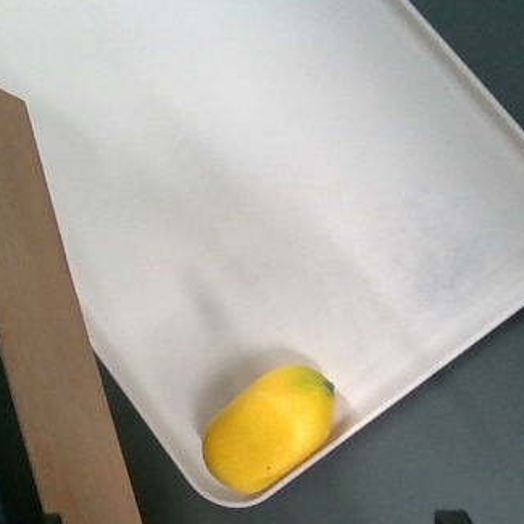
Q: To grasp the lemon, what opening width is needed? Roughly is fine.
A: 0.05 m
Q: How long is it, the lemon? Roughly is fine.
A: 0.08 m
Q: how far away is the tray from the camera in this shot
Roughly is fine.
A: 0.36 m
Q: Say the depth of the lemon. Roughly is fine.
A: 0.32 m
